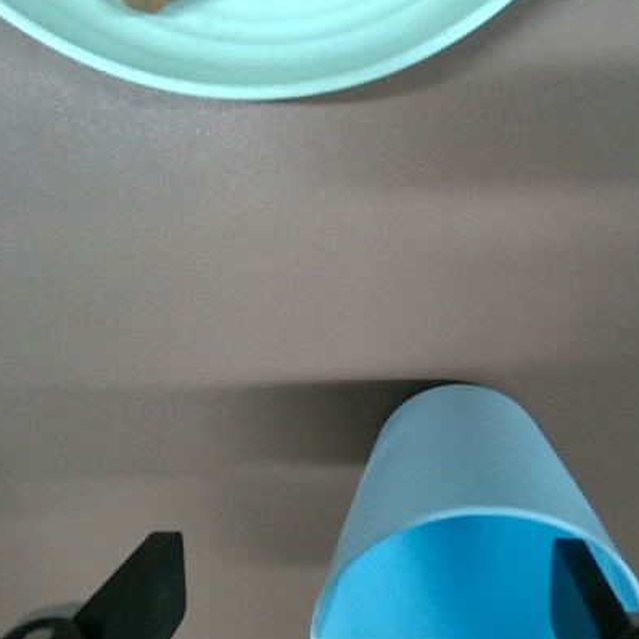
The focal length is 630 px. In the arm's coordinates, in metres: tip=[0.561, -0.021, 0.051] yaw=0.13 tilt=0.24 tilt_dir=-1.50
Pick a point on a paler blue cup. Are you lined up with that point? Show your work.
Paler blue cup: pixel (432, 606)
Going straight down, the gripper lands at: (380, 460)
Gap right in the picture ≈ 0.017 m
Gap up in the picture ≈ -0.029 m
Picture right, in the arm's axes = (cos(yaw), sin(yaw)) = (cos(0.13), sin(0.13)) = (0.992, 0.130)
Picture up, in the arm's axes = (-sin(yaw), cos(yaw)) = (-0.130, 0.992)
Move = gap right × picture right + gap up × picture up = 0.017 × (0.992, 0.130) + (-0.029) × (-0.130, 0.992) = (0.021, -0.027) m
New position = tip + move = (0.561, -0.021) + (0.021, -0.027) = (0.582, -0.048) m
Length of the move = √(0.021² + (-0.027)²) = 0.034 m
Lined up (within 0.02 m)? 0.034 ≥ 0.02, so no
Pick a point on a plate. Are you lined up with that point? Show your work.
Plate: pixel (317, 18)
Going straight down, the gripper lands at: (380, 460)
Gap right in the picture ≈ -0.011 m
Gap up in the picture ≈ 0.139 m
Picture right, in the arm's axes = (cos(yaw), sin(yaw)) = (cos(0.13), sin(0.13)) = (0.992, 0.130)
Picture up, in the arm's axes = (-sin(yaw), cos(yaw)) = (-0.130, 0.992)
Move = gap right × picture right + gap up × picture up = -0.011 × (0.992, 0.130) + 0.139 × (-0.130, 0.992) = (-0.029, 0.136) m
New position = tip + move = (0.561, -0.021) + (-0.029, 0.136) = (0.532, 0.115) m
Length of the move = √((-0.029)² + 0.136²) = 0.139 m
Lined up (within 0.02 m)? 0.139 ≥ 0.02, so no
